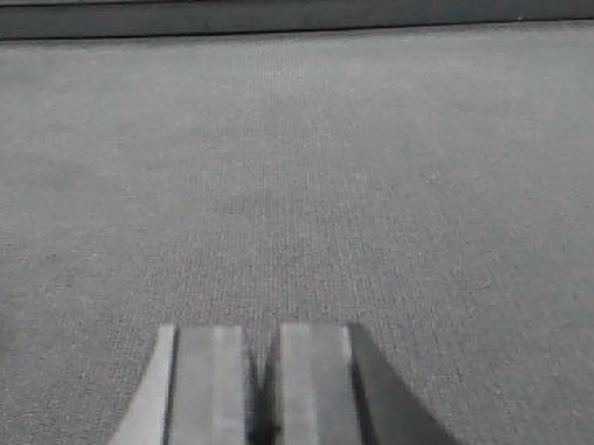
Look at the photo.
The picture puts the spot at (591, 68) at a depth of 75.8 centimetres.
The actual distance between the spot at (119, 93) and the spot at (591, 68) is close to 43.3 centimetres.
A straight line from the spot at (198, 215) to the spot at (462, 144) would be 21.3 centimetres long.
